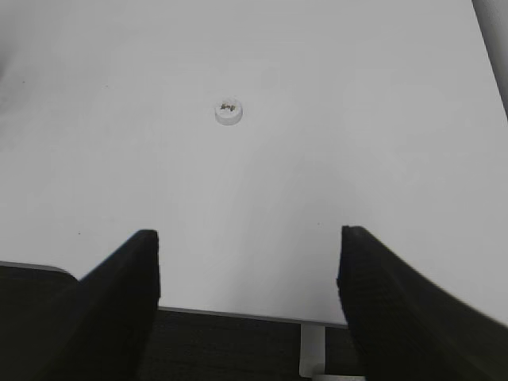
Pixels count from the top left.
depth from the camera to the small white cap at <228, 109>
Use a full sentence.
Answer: The estimated depth of the small white cap at <228, 109> from the camera is 43.0 cm.
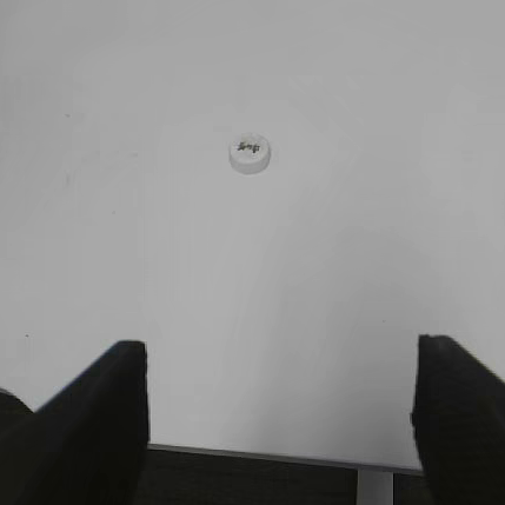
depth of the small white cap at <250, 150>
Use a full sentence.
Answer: The estimated depth of the small white cap at <250, 150> from the camera is 42.7 cm.
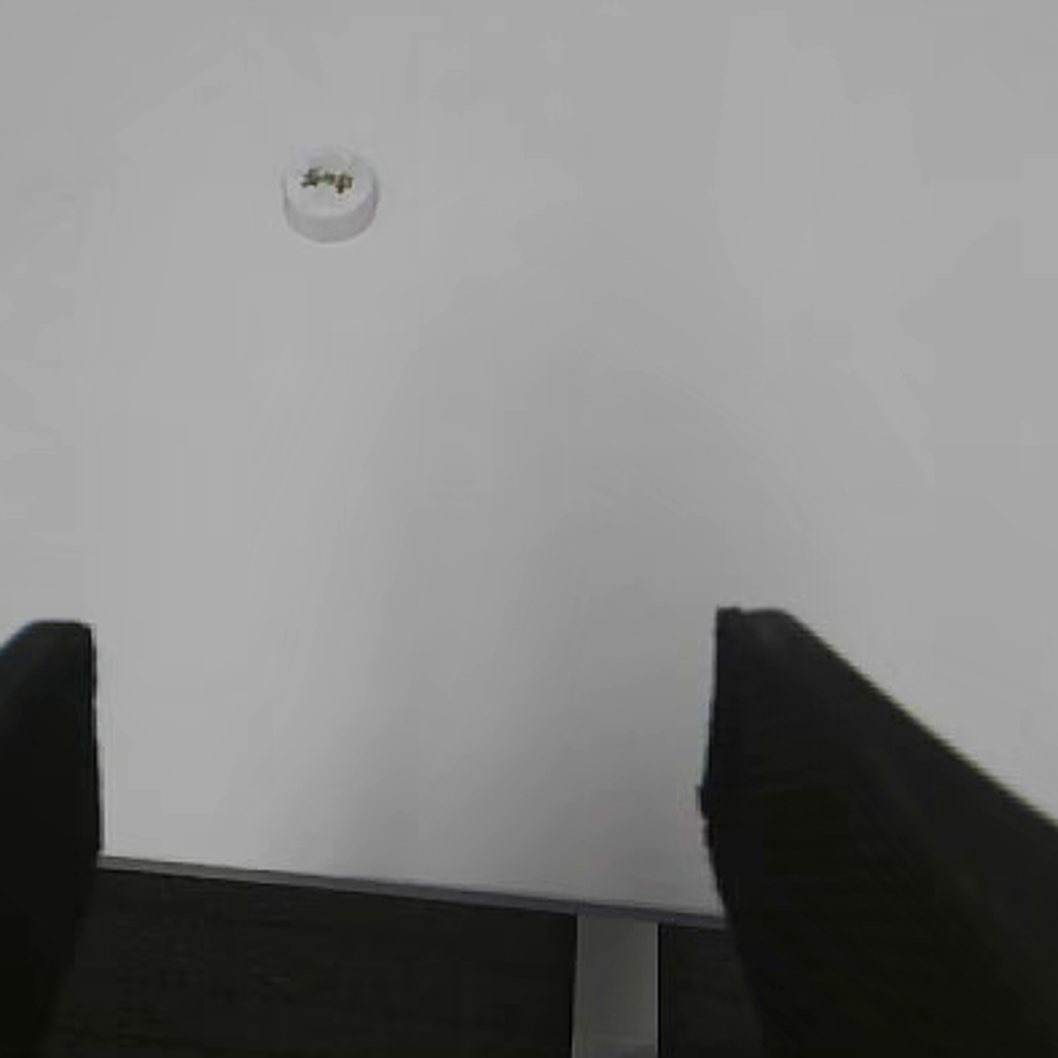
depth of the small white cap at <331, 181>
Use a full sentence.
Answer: The estimated depth of the small white cap at <331, 181> from the camera is 43.1 cm.
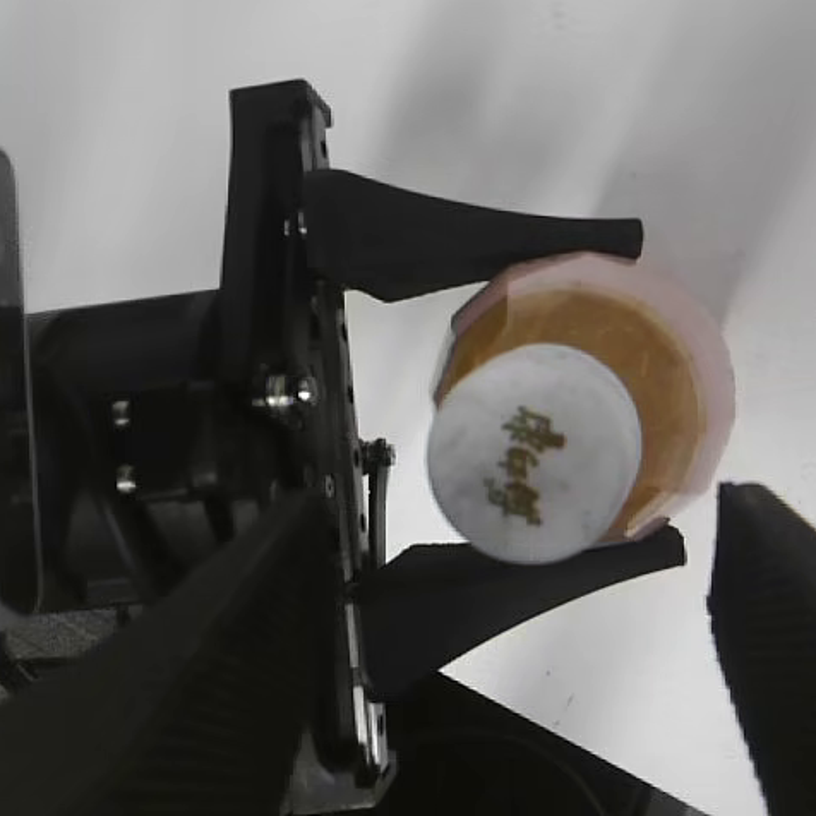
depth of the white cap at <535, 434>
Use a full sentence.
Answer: The estimated depth of the white cap at <535, 434> from the camera is 11.5 cm.
